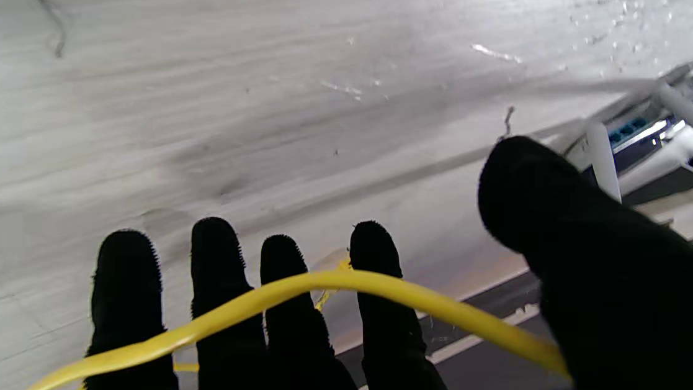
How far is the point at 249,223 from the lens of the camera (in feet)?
0.578

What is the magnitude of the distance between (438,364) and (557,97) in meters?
0.374

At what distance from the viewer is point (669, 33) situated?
242 millimetres

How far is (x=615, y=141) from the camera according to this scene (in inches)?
12.06

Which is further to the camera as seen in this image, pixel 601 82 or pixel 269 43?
pixel 601 82

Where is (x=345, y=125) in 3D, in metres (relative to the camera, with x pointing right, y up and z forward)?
(-0.001, 0.032, 0.156)

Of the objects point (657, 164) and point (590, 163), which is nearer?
point (590, 163)

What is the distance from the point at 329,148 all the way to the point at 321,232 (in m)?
0.071

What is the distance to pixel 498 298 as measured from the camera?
0.531 m

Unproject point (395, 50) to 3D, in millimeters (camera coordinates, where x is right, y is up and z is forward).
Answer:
(20, 58, 139)

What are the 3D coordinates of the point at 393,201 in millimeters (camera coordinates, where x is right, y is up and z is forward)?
(32, -4, 232)

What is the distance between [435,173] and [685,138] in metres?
0.558

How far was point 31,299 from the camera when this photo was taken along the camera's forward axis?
0.473 feet

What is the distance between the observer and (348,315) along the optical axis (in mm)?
379

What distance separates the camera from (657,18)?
0.716 feet

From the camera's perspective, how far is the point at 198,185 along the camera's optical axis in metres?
0.142

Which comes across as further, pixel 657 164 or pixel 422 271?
pixel 657 164

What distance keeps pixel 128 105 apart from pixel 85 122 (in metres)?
0.014

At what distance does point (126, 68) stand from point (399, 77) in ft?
0.340

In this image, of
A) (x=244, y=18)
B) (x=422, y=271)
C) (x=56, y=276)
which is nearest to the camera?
(x=244, y=18)

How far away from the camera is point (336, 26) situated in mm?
119

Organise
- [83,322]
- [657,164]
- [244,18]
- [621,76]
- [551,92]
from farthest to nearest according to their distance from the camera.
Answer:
[657,164] > [621,76] > [551,92] > [83,322] > [244,18]
